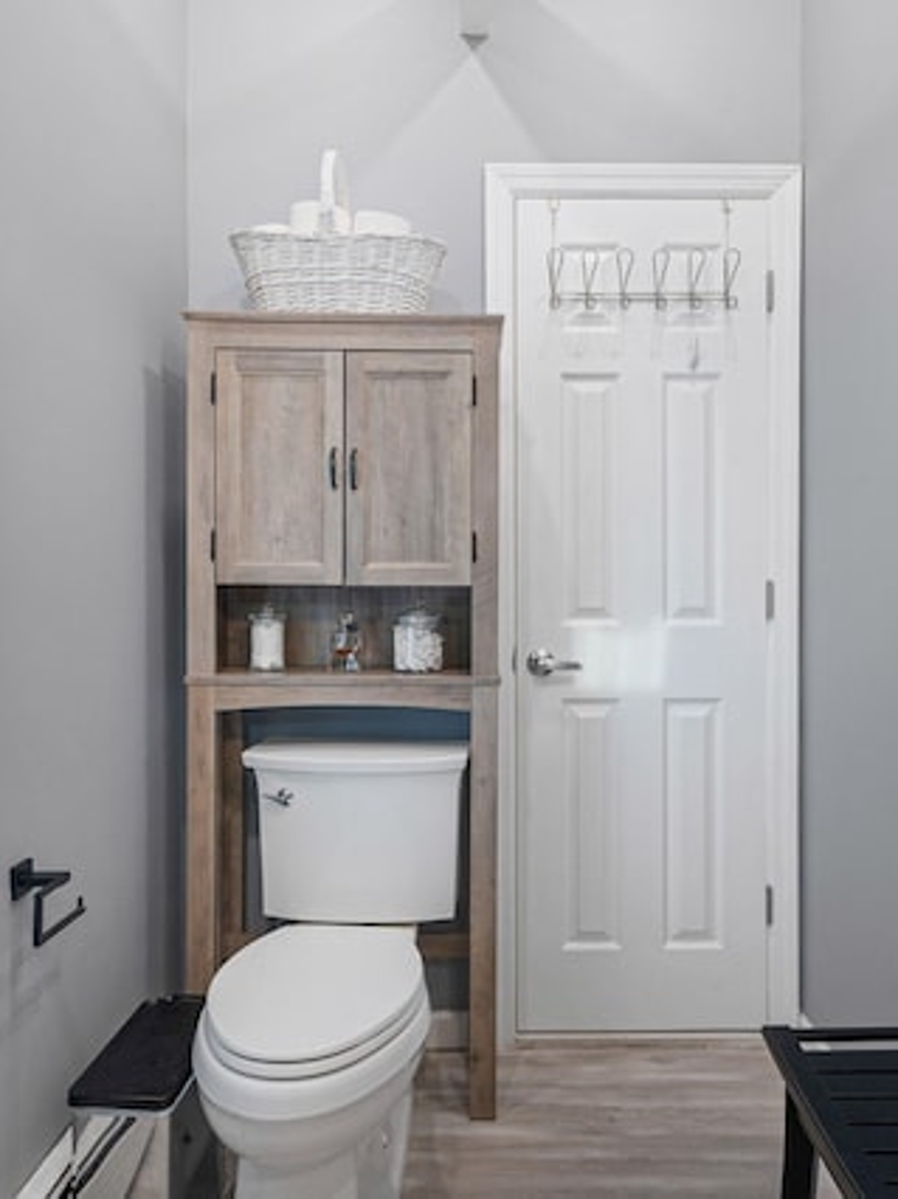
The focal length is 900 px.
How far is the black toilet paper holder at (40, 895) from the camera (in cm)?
144.8
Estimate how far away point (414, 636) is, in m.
2.094
